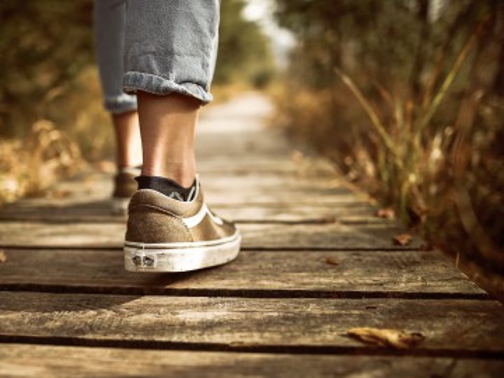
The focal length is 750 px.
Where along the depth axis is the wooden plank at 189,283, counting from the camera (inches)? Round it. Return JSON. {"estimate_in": 37}
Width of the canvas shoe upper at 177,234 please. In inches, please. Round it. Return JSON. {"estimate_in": 5}
